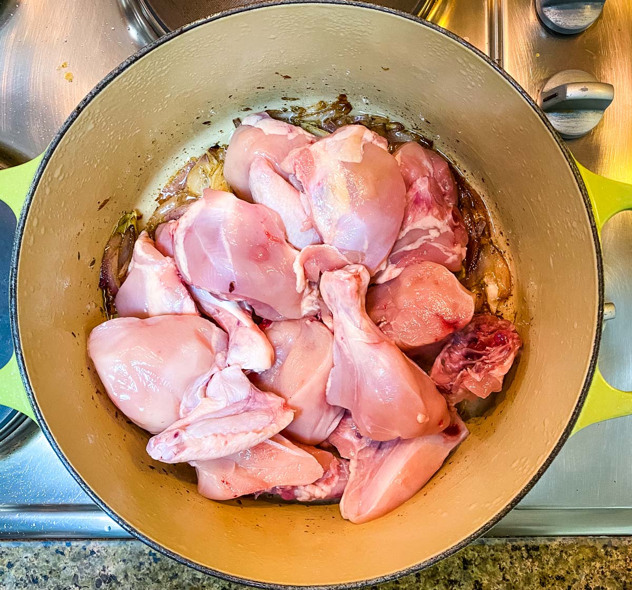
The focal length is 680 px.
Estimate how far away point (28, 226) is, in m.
0.317
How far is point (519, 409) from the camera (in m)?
0.349
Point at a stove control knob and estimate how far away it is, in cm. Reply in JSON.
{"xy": [574, 101], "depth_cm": 36.5}
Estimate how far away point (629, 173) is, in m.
0.394
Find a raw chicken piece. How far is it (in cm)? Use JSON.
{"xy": [376, 368], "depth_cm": 34.2}
